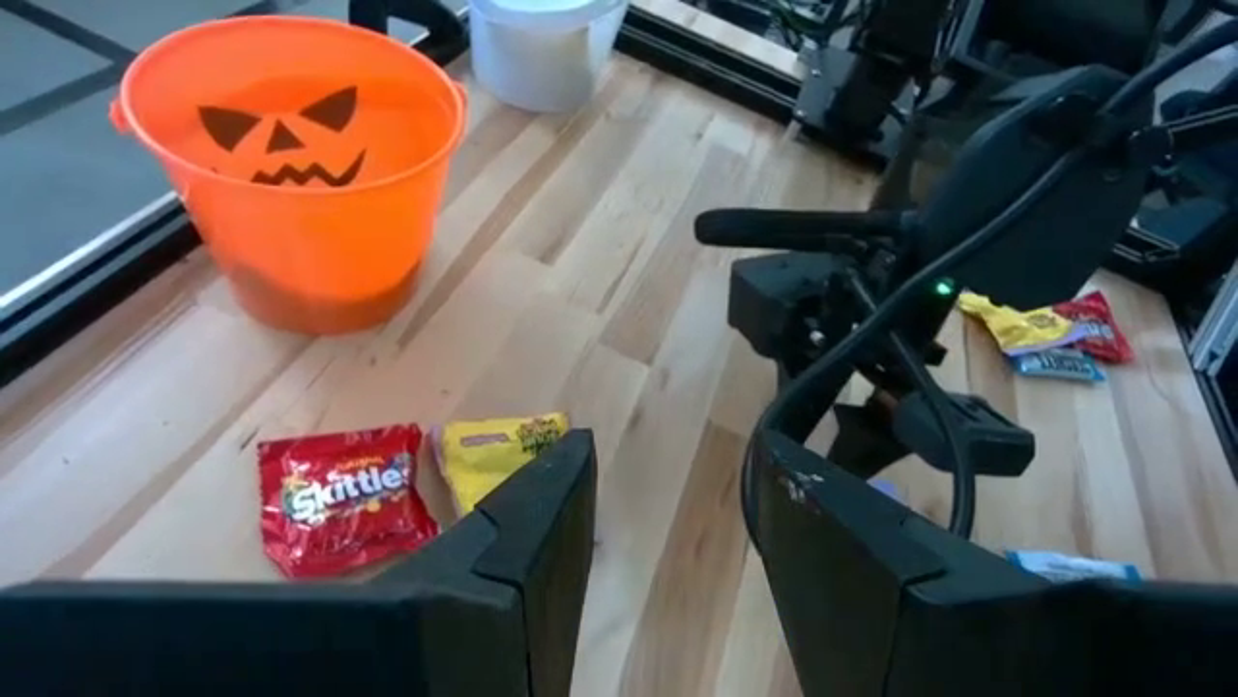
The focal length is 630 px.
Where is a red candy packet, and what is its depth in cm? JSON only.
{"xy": [345, 515], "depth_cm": 28.6}
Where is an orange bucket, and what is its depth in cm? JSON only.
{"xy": [298, 119], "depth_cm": 36.8}
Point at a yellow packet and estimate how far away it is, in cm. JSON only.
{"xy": [492, 446], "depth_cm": 32.6}
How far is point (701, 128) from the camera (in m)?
0.599
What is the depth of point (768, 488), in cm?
9.5
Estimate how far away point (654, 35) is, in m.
0.671
